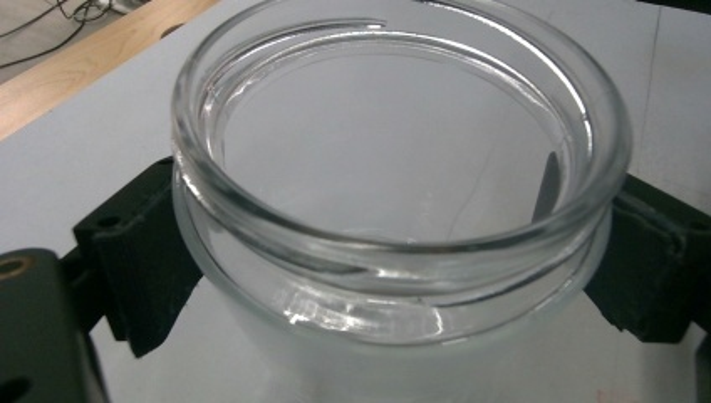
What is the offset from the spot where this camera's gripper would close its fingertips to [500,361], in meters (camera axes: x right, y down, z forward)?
(0.064, 0.080, 0.063)

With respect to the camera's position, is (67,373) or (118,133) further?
(118,133)

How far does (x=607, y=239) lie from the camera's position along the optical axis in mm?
75

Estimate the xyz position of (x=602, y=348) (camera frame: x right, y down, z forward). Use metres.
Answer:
(0.120, 0.071, 0.175)

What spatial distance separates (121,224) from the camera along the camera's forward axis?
2.61 inches

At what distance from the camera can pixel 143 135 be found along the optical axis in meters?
0.254

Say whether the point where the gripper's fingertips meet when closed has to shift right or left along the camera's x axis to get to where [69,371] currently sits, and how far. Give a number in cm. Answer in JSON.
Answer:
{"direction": "left", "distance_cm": 4.2}

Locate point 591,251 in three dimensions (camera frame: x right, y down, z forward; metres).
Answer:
(0.049, 0.010, 0.075)

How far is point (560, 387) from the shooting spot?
0.542 ft

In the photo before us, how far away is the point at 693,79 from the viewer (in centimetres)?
31.0

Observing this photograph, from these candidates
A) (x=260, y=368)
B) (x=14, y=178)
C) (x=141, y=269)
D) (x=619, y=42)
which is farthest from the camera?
(x=619, y=42)

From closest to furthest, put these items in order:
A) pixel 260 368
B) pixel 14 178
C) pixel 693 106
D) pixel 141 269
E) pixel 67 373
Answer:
pixel 67 373 < pixel 141 269 < pixel 260 368 < pixel 14 178 < pixel 693 106

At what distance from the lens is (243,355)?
0.563ft

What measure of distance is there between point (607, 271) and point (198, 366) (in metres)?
0.168

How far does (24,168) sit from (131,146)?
2.56 inches

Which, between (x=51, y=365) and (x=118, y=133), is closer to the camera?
(x=51, y=365)

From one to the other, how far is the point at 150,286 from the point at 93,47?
0.387 m

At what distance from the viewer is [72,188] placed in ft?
0.741

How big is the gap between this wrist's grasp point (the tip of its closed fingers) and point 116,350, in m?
0.153

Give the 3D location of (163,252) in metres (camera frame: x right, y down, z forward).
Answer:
(-0.040, 0.011, 0.075)

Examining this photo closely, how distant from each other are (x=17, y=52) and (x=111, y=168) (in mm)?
1377

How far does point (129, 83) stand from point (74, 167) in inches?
3.44

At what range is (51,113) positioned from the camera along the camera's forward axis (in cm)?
26.3

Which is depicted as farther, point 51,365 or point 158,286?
point 158,286

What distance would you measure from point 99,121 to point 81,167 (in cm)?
4.3

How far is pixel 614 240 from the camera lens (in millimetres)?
74

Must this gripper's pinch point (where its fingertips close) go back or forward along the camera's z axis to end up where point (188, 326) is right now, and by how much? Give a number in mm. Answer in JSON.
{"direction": "forward", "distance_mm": 71}
